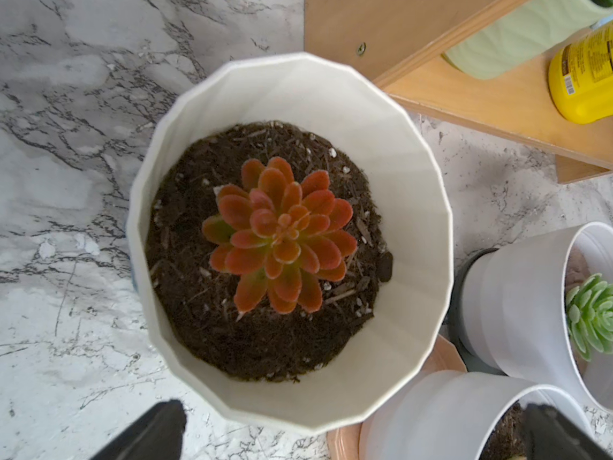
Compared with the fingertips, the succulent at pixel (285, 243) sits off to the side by 1.1 inches left.
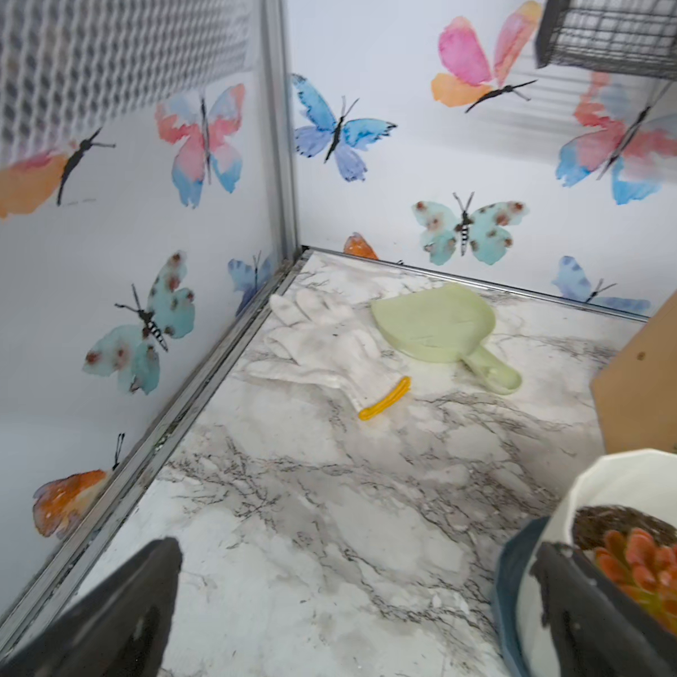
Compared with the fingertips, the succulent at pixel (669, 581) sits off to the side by 6.1 inches right.
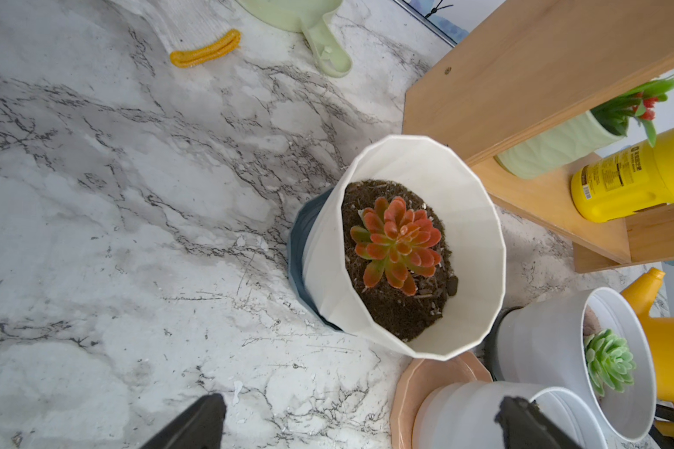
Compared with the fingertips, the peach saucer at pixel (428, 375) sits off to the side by 2.8 inches right.
